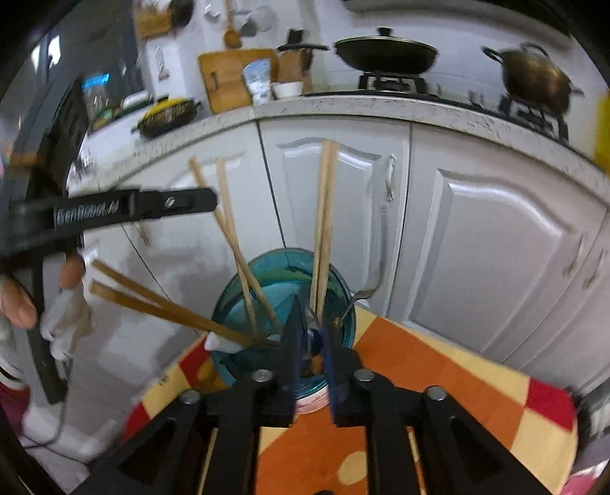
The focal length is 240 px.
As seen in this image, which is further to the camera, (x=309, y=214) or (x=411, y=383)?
(x=309, y=214)

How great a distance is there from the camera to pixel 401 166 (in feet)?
1.386

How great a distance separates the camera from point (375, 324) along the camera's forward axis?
302 mm

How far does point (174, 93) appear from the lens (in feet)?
2.345

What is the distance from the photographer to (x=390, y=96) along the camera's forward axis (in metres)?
0.344

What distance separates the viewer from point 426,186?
1.361 feet

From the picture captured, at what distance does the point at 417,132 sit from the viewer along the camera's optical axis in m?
0.352

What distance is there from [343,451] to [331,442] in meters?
0.017

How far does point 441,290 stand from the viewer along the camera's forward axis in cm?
54.3

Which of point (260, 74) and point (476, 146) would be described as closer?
point (476, 146)

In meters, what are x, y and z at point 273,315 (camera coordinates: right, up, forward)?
(-0.032, -0.042, 0.217)

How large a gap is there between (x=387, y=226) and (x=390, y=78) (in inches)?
19.61

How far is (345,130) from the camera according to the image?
44.7 cm

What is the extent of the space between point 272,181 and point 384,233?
405 millimetres

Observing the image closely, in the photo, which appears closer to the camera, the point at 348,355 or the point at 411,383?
the point at 348,355

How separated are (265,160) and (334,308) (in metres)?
0.638

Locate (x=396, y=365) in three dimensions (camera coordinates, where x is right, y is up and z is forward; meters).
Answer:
(0.109, -0.116, 0.256)
